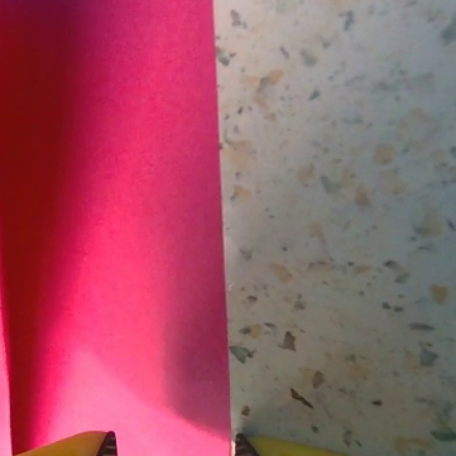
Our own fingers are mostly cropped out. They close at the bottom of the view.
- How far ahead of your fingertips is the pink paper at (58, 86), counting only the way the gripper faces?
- About 2.2 cm
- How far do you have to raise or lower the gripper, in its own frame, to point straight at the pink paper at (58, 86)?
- Up 6.3 cm
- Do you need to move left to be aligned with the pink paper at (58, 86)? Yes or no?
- Yes
